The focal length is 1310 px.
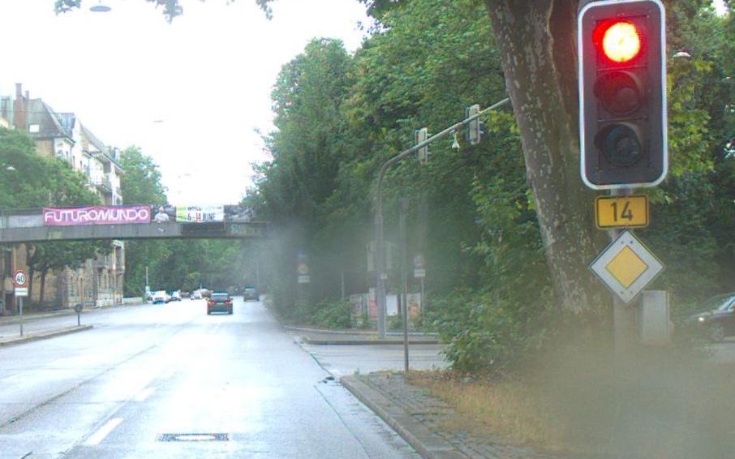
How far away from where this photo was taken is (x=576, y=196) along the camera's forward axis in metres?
22.8

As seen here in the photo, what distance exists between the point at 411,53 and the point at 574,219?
3852cm

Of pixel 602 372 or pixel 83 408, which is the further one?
pixel 602 372

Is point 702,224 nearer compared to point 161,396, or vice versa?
point 161,396

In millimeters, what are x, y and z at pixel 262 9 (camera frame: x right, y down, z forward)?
(-2234, -4450, 27938)

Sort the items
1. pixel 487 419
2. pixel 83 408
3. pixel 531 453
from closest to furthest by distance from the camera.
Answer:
pixel 531 453 < pixel 487 419 < pixel 83 408

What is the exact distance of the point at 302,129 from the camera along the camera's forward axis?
236ft

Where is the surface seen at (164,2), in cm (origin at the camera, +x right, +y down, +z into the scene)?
(-396, -423, 2553)

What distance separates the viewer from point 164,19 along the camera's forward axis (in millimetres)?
25465

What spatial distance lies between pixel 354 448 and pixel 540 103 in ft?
35.8

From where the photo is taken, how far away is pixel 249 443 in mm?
13540

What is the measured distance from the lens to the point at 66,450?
13.0m

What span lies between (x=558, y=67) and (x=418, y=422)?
10992 millimetres

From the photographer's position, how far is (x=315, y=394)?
20.5 metres

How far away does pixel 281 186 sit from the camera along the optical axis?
6598 cm

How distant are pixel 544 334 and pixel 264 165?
2010 inches

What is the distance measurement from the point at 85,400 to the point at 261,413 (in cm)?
388

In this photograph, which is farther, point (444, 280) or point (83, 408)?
point (444, 280)

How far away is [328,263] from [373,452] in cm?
4938

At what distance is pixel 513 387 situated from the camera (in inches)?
724

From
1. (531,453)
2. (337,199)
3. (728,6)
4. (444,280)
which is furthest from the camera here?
(337,199)

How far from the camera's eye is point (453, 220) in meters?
64.3

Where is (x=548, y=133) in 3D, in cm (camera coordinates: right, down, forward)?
(309, -155, 2290)
